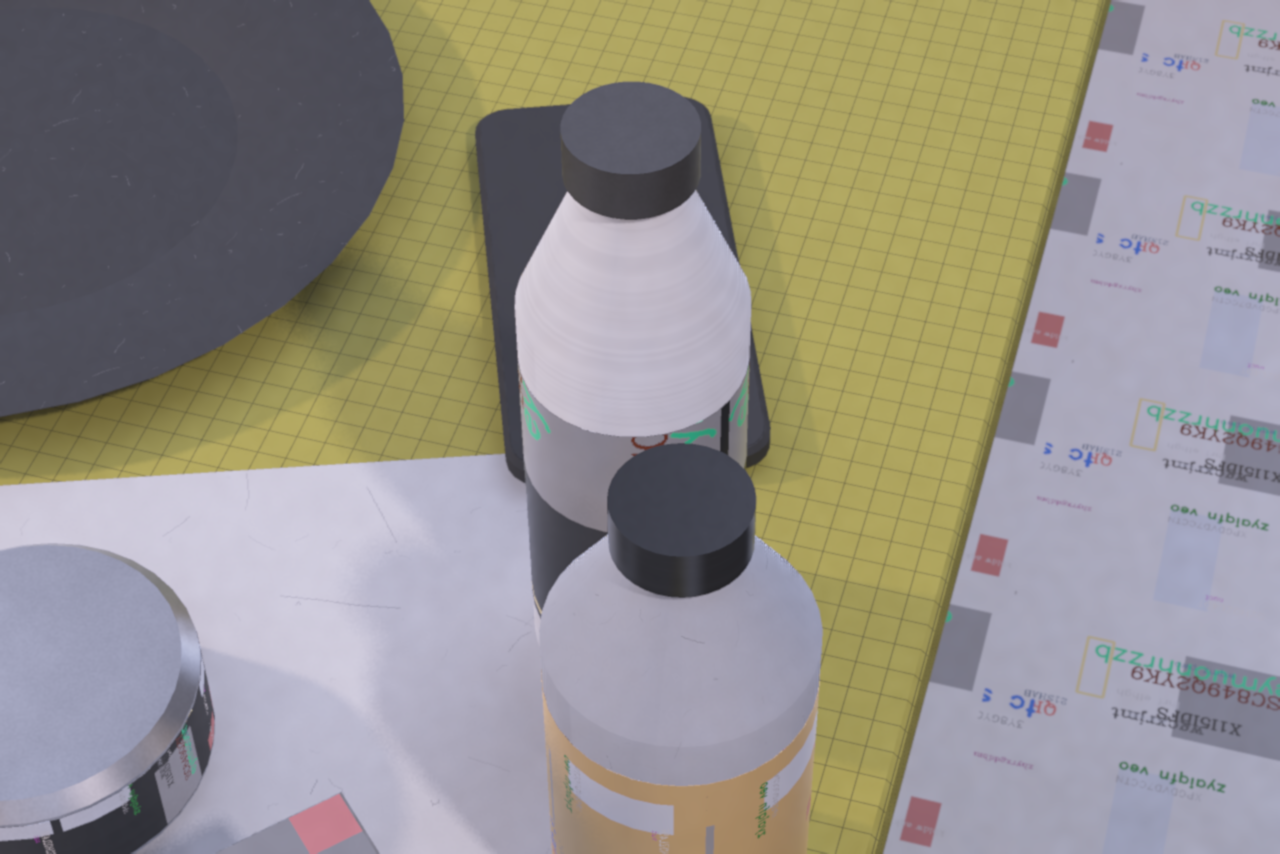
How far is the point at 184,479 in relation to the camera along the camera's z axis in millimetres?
702

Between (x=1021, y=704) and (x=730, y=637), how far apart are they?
1.283 meters

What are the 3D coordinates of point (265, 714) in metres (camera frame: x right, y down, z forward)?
(-0.095, 0.073, 0.648)

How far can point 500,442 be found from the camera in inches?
27.99

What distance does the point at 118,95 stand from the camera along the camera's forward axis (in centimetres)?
80.6

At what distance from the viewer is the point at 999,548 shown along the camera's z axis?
6.109 feet

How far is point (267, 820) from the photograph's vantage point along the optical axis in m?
0.626

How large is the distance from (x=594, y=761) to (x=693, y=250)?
0.113 m

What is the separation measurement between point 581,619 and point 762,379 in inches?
8.35

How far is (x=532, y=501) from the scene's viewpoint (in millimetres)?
616

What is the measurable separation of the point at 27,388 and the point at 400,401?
103 mm

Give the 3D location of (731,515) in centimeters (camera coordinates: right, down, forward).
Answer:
(1.8, 1.8, 50.7)

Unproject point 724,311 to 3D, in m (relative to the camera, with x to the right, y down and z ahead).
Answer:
(0.019, -0.026, 0.566)

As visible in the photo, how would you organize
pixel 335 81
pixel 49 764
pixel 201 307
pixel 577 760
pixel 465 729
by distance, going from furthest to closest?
1. pixel 335 81
2. pixel 201 307
3. pixel 465 729
4. pixel 49 764
5. pixel 577 760

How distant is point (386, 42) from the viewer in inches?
31.63

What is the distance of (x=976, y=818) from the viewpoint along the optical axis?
170.5 centimetres

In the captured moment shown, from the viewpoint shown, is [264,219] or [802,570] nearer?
[802,570]

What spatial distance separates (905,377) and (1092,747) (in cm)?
106.8

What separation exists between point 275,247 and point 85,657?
17.1 cm

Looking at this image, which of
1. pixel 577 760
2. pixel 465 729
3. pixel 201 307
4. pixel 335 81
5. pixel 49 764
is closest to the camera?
pixel 577 760

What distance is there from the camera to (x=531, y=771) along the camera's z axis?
2.085 feet

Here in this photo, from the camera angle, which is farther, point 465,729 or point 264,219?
point 264,219
